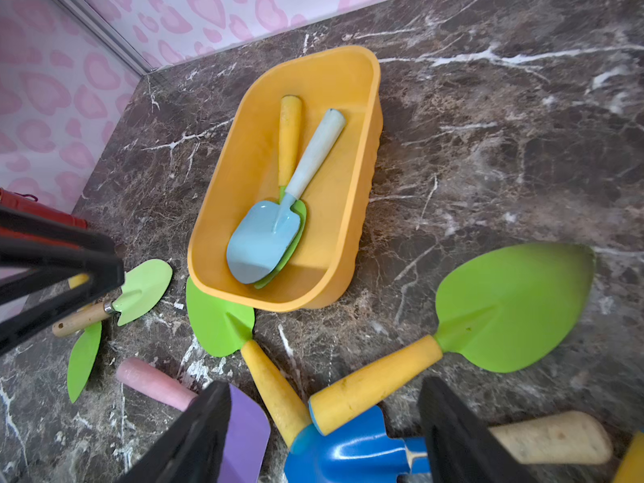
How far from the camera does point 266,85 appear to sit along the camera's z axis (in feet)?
1.024

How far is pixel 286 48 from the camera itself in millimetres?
426

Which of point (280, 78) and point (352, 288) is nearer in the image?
point (352, 288)

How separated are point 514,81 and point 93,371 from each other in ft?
1.917

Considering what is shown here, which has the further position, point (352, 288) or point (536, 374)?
point (352, 288)

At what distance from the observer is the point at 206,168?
41.1 cm

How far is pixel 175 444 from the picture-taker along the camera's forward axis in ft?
0.212

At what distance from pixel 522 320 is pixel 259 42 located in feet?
1.742

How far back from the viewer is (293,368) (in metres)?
0.249

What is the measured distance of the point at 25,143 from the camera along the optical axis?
524mm

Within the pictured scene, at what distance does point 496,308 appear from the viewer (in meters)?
0.196

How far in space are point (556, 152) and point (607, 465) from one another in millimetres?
198

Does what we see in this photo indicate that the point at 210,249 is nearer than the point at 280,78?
Yes

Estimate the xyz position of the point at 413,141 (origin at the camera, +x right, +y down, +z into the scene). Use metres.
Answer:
(0.092, -0.095, 0.275)

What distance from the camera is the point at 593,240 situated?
0.627 feet

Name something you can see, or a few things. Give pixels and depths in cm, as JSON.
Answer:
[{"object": "green-bladed shovel", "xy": [512, 305], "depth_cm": 19.1}, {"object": "orange-yellow storage box", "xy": [354, 200], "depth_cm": 20.7}, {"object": "light blue shovel", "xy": [262, 243], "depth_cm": 28.1}]

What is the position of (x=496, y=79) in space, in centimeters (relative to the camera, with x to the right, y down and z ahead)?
(16.7, -14.5, 26.1)
